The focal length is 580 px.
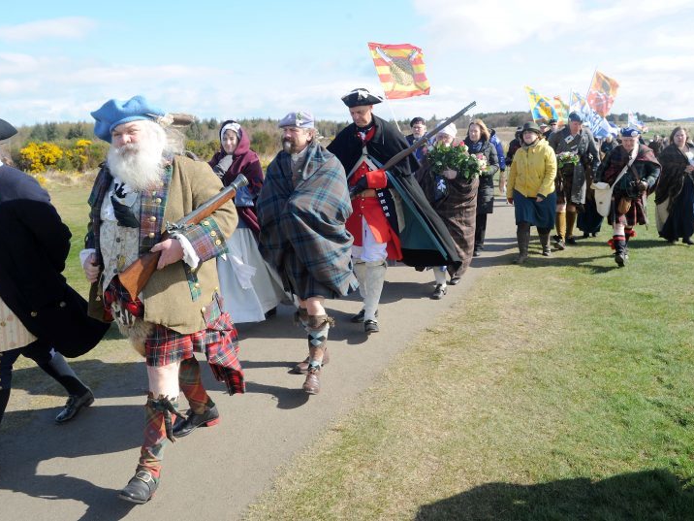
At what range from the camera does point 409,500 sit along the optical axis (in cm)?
311

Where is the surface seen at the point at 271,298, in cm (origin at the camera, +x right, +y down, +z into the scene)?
(-80, 40, 626)

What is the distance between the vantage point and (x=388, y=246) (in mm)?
5917

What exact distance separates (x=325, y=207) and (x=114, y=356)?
256 cm

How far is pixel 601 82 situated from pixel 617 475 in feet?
46.0

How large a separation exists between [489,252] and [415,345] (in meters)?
4.62

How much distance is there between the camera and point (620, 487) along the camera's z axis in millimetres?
3132

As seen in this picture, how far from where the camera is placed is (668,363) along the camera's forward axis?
477 cm

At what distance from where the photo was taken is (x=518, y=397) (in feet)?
13.9

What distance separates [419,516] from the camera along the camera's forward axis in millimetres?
2980

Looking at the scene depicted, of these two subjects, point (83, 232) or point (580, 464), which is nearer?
point (580, 464)

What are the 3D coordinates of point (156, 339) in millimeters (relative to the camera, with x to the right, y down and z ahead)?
(-1072, 442, 3293)

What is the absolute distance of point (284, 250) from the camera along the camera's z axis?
4516 mm

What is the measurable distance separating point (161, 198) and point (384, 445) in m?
2.00

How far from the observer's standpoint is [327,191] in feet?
14.4

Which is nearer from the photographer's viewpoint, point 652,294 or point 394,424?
point 394,424

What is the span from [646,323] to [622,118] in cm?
4640

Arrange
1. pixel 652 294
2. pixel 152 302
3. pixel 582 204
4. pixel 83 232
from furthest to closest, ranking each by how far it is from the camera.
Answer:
pixel 83 232 > pixel 582 204 > pixel 652 294 > pixel 152 302

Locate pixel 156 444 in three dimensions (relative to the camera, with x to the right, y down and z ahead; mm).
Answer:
(-1052, 1017, 3232)

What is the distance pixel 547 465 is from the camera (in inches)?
132

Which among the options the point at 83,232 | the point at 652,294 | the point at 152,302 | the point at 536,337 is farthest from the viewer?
the point at 83,232

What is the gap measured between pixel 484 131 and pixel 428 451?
613 cm

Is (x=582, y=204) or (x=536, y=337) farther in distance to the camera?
(x=582, y=204)
